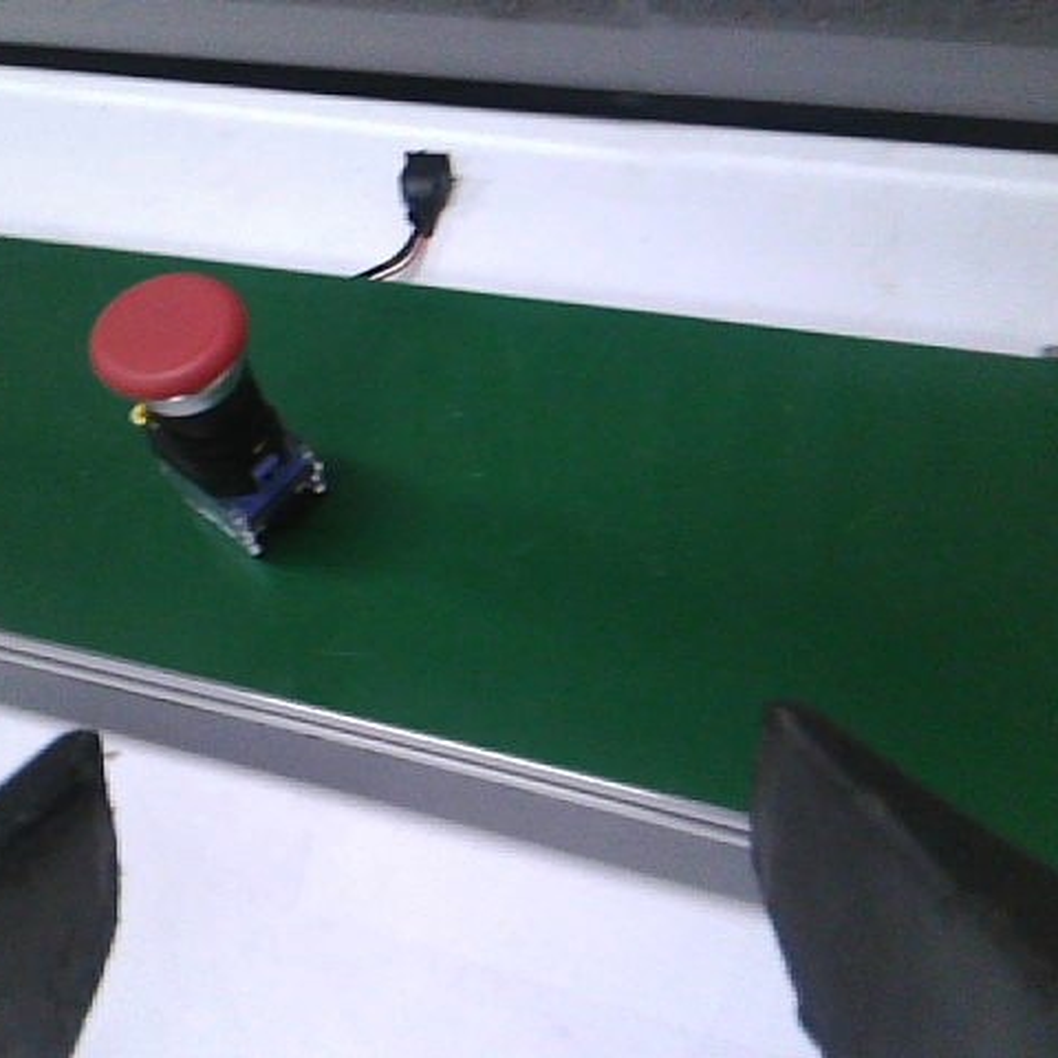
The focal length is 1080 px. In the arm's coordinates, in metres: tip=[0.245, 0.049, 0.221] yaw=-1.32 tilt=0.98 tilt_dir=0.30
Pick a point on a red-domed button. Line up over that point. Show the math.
Red-domed button: at (170, 336)
Going straight down, the gripper lands at: (508, 1039)
Gap right in the image: about -0.063 m
Gap up in the image: about 0.126 m
Image right, in the arm's axes = (cos(yaw), sin(yaw)) = (cos(-1.32), sin(-1.32)) = (0.248, -0.969)
Image up, in the arm's axes = (-sin(yaw), cos(yaw)) = (0.969, 0.248)
Move = gap right * image right + gap up * image up = -0.063 * (0.248, -0.969) + 0.126 * (0.969, 0.248) = (0.106, 0.092) m
New position = tip + move = (0.245, 0.049) + (0.106, 0.092) = (0.351, 0.141) m
Distance to move = sqrt(0.106^2 + 0.092^2) = 0.140 m
Lined up to begin with (within 0.02 m)? 0.140 >= 0.02, so no
